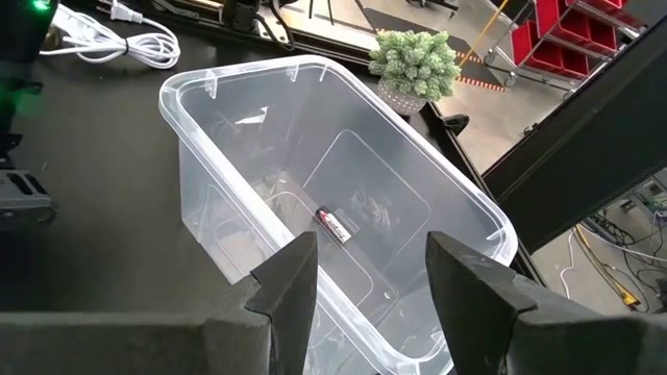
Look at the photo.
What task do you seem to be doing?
Picking up or placing a battery in a bin

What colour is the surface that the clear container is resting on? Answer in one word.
Black

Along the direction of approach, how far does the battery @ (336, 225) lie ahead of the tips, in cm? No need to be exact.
26

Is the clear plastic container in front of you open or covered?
Open, with no lid

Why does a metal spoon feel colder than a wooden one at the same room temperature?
Metal conducts heat away from your hand faster than wood does.

